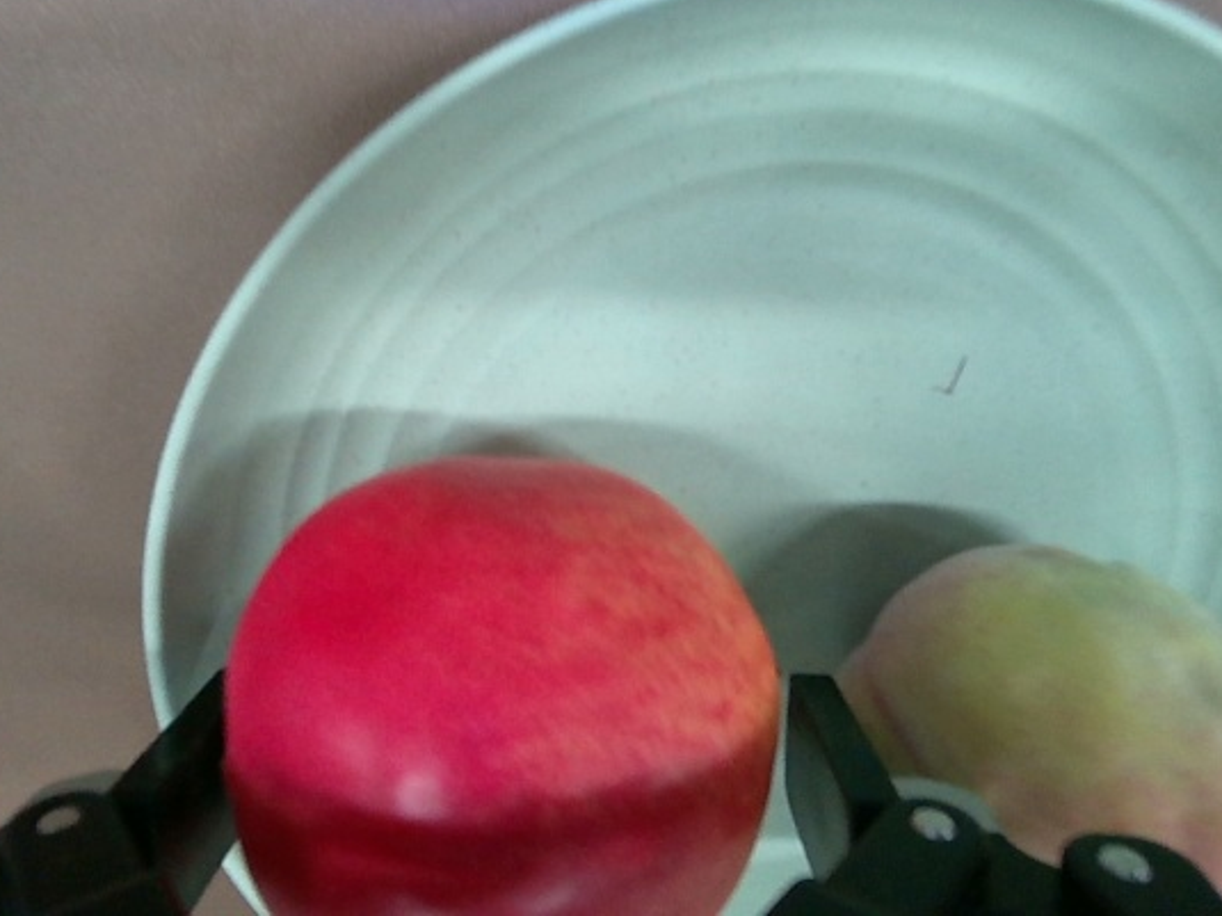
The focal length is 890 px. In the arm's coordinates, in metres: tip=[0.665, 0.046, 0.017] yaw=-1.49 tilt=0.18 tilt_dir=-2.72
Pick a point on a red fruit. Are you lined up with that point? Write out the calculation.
Red fruit: pixel (505, 688)
Going straight down, the gripper lands at: (533, 651)
Gap right in the picture ~ -0.002 m
Gap up in the picture ~ 0.036 m (as if seen from straight overhead; perspective puts the point's pixel below the landing spot)
Picture right, in the arm's axes = (cos(yaw), sin(yaw)) = (cos(-1.49), sin(-1.49)) = (0.081, -0.997)
Picture up, in the arm's axes = (-sin(yaw), cos(yaw)) = (0.997, 0.081)
Move = gap right * picture right + gap up * picture up = -0.002 * (0.081, -0.997) + 0.036 * (0.997, 0.081) = (0.036, 0.005) m
New position = tip + move = (0.665, 0.046) + (0.036, 0.005) = (0.701, 0.051) m
Distance to move = sqrt(0.036**2 + 0.005**2) = 0.036 m
Lined up (within 0.02 m)? 0.036 >= 0.02, so no
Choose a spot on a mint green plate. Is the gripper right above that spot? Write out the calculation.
Mint green plate: pixel (773, 252)
Going straight down, the gripper lands at: (533, 651)
Gap right in the picture ~ 0.044 m
Gap up in the picture ~ 0.080 m
Picture right, in the arm's axes = (cos(yaw), sin(yaw)) = (cos(-1.49), sin(-1.49)) = (0.081, -0.997)
Picture up, in the arm's axes = (-sin(yaw), cos(yaw)) = (0.997, 0.081)
Move = gap right * picture right + gap up * picture up = 0.044 * (0.081, -0.997) + 0.080 * (0.997, 0.081) = (0.083, -0.037) m
New position = tip + move = (0.665, 0.046) + (0.083, -0.037) = (0.748, 0.009) m
Distance to move = sqrt(0.083**2 + (-0.037)**2) = 0.091 m
Lined up (within 0.02 m)? 0.091 >= 0.02, so no
